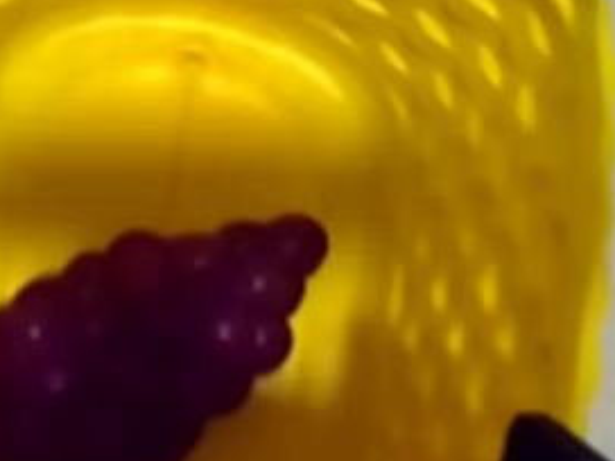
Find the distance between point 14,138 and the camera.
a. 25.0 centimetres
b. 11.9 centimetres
a. 25.0 centimetres
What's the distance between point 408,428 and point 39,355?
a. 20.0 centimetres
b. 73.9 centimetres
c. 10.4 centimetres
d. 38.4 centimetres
c. 10.4 centimetres
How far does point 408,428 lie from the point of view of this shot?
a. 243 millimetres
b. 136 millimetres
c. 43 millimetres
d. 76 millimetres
a. 243 millimetres
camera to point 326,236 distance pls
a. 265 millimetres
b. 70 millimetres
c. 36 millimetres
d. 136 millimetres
a. 265 millimetres
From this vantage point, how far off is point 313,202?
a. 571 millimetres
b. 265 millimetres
b. 265 millimetres
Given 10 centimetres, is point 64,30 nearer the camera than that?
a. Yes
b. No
b. No
